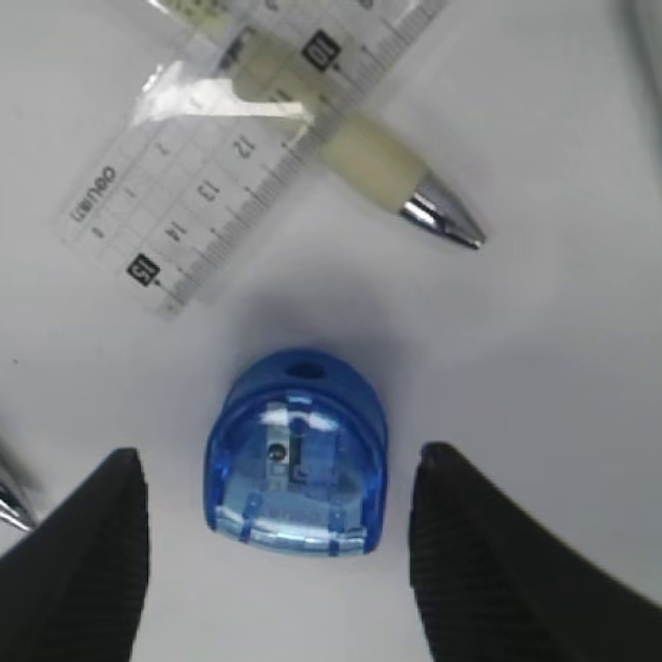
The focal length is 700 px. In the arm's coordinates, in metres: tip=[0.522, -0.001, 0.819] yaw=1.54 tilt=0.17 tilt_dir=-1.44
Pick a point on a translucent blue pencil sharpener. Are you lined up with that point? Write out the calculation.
Translucent blue pencil sharpener: at (295, 464)
Spot straight below the gripper: (284, 422)
Gap right in the image ~ 0.002 m
Gap up in the image ~ -0.010 m
Image right, in the arm's axes = (cos(yaw), sin(yaw)) = (cos(1.54), sin(1.54)) = (0.031, 1.000)
Image up, in the arm's axes = (-sin(yaw), cos(yaw)) = (-1.000, 0.031)
Move = gap right * image right + gap up * image up = 0.002 * (0.031, 1.000) + (-0.010) * (-1.000, 0.031) = (0.010, 0.002) m
New position = tip + move = (0.522, -0.001) + (0.010, 0.002) = (0.532, 0.001) m
Distance to move = sqrt(0.010**2 + 0.002**2) = 0.010 m
Lined up (within 0.02 m)? 0.010 < 0.02, so yes
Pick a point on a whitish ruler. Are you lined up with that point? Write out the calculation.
Whitish ruler: at (196, 171)
Spot straight below the gripper: (284, 422)
Gap right in the image ~ -0.018 m
Gap up in the image ~ 0.044 m
Image right, in the arm's axes = (cos(yaw), sin(yaw)) = (cos(1.54), sin(1.54)) = (0.031, 1.000)
Image up, in the arm's axes = (-sin(yaw), cos(yaw)) = (-1.000, 0.031)
Move = gap right * image right + gap up * image up = -0.018 * (0.031, 1.000) + 0.044 * (-1.000, 0.031) = (-0.045, -0.017) m
New position = tip + move = (0.522, -0.001) + (-0.045, -0.017) = (0.477, -0.018) m
Distance to move = sqrt((-0.045)**2 + (-0.017)**2) = 0.048 m
Lined up (within 0.02 m)? 0.048 >= 0.02, so no
